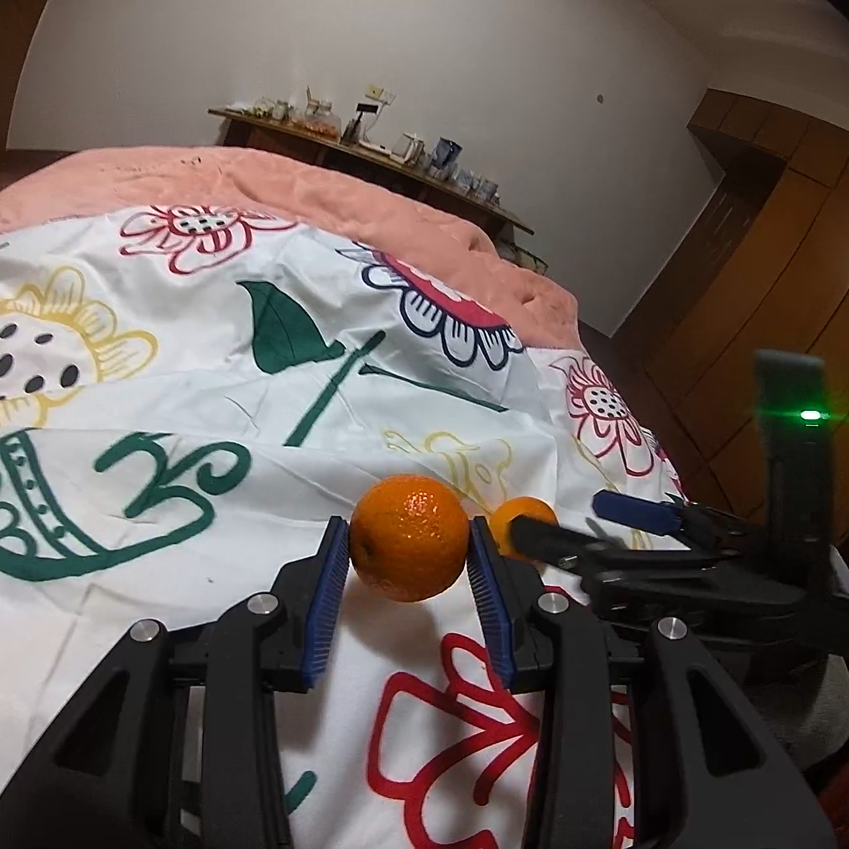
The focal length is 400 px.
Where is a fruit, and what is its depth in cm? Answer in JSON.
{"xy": [410, 531], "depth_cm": 11.1}
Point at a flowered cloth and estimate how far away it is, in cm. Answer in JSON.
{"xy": [167, 467], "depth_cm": 12.9}
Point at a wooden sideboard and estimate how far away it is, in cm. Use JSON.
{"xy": [247, 130], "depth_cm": 177.3}
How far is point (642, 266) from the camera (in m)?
2.755
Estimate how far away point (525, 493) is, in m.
0.232
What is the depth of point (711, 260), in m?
2.218
